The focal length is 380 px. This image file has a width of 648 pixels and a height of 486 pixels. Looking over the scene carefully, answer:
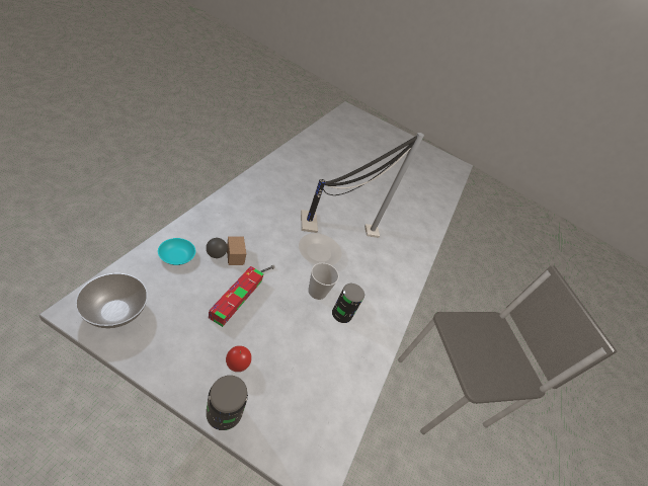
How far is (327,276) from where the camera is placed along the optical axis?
120.4cm

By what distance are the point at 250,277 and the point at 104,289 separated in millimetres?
381

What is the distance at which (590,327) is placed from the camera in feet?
4.94

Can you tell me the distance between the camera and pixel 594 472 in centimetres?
199.8

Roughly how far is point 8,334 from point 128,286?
45.08 inches

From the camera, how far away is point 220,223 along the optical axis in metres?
1.30

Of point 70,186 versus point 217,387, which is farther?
point 70,186

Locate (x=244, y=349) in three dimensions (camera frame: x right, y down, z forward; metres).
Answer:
(-0.199, 0.268, 0.951)

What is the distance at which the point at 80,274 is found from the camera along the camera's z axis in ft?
6.49

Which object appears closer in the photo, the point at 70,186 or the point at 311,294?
the point at 311,294

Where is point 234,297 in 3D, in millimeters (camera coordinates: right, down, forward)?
(-252, 152, 1066)

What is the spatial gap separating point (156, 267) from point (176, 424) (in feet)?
2.89

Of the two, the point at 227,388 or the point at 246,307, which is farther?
the point at 246,307

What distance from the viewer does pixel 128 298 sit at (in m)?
1.01

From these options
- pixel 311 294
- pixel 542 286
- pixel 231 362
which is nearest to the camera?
pixel 231 362

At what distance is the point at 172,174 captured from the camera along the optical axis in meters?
2.70

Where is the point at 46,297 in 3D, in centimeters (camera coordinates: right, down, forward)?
(-135.4, 26.4, 184.9)

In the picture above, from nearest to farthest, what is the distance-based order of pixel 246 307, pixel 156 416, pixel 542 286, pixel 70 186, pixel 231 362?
pixel 231 362, pixel 246 307, pixel 156 416, pixel 542 286, pixel 70 186

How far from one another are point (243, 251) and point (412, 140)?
63.4 centimetres

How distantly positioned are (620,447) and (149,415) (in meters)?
2.51

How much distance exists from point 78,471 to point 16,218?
1439 mm

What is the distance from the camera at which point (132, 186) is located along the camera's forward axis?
2509mm

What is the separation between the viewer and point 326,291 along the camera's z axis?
1153 mm
